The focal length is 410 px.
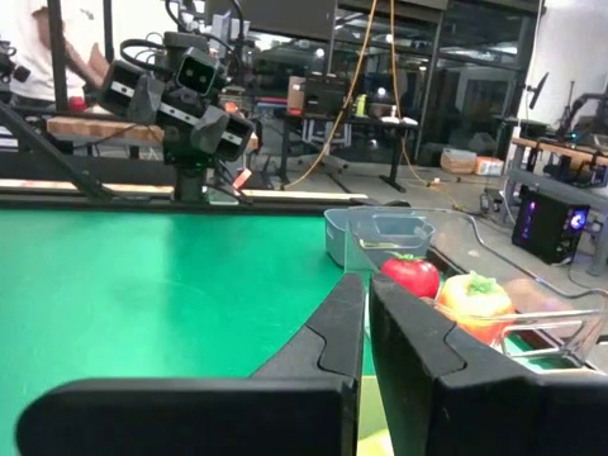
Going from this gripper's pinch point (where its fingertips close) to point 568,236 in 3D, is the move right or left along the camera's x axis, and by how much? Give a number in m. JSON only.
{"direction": "right", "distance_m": 1.858}

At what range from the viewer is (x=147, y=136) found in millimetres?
1401

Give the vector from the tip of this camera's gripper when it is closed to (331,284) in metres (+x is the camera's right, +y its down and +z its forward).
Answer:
(0.017, 0.054, 0.418)

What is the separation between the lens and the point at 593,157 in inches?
106.63

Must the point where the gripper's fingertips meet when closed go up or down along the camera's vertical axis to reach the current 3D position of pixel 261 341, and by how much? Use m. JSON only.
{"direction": "down", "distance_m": 0.091}

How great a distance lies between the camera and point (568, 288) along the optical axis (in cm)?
251.7

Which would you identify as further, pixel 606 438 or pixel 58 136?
pixel 58 136

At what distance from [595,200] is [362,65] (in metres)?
2.456

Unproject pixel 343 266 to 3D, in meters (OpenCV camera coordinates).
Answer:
(0.057, 0.054, 0.576)

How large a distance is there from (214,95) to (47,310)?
33.1 cm

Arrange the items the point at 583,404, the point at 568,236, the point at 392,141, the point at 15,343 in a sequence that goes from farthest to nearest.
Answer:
the point at 392,141, the point at 568,236, the point at 15,343, the point at 583,404

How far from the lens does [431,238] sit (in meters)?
0.594

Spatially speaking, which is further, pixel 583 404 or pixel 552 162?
pixel 552 162

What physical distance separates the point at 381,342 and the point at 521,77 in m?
5.542

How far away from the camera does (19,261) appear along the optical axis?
51.7cm

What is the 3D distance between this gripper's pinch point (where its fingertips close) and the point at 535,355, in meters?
0.349

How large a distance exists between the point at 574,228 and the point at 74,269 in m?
3.143

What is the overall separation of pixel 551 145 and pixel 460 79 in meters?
2.008

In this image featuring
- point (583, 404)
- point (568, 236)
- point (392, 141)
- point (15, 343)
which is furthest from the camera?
point (392, 141)

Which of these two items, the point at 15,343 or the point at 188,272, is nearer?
the point at 15,343

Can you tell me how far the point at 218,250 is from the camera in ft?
1.968

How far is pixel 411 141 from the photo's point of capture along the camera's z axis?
4.877m

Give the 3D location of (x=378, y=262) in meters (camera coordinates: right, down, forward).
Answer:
(0.102, 0.047, 0.555)

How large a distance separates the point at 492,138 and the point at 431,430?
5.565 meters

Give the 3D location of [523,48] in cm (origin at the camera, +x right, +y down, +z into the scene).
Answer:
(258.3, -210.7, 461.5)

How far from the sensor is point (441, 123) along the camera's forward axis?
4845 millimetres

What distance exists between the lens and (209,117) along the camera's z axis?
0.543 meters
